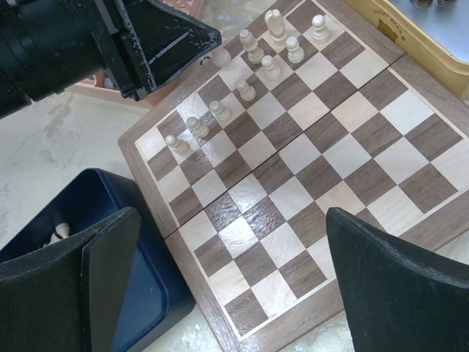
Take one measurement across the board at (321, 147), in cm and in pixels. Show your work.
Real span ≈ 28.6 cm
Edges: (168, 246), (432, 77)
Span in the image = sqrt((432 - 168)^2 + (246 - 77)^2) = 313 px
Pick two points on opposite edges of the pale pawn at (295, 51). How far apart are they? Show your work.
Real span ≈ 2.6 cm
Edges: (293, 36), (297, 63)
Span in the image = sqrt((297 - 293)^2 + (63 - 36)^2) = 27 px
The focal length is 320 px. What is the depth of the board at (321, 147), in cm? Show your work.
Depth = focal length * real span / span in the image = 320 * 28.6 / 313 = 29.2 cm
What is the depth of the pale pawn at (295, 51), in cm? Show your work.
Depth = focal length * real span / span in the image = 320 * 2.6 / 27 = 30.8 cm
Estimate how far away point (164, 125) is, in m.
0.36
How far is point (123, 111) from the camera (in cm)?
42.6
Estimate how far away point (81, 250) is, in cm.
9.5
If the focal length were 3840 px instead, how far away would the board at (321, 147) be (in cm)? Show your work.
Depth = focal length * real span / span in the image = 3840 * 28.6 / 313 = 350.9 cm
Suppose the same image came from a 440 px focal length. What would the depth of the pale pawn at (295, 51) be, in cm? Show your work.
Depth = focal length * real span / span in the image = 440 * 2.6 / 27 = 42.4 cm
